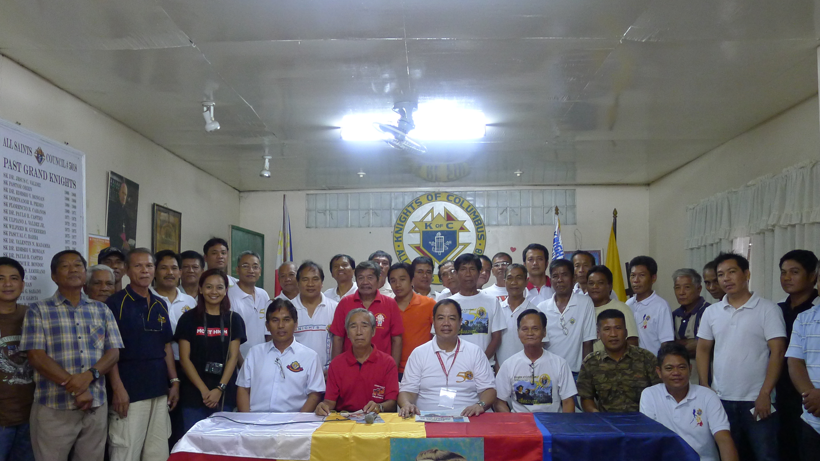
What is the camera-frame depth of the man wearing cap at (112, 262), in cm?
420.7
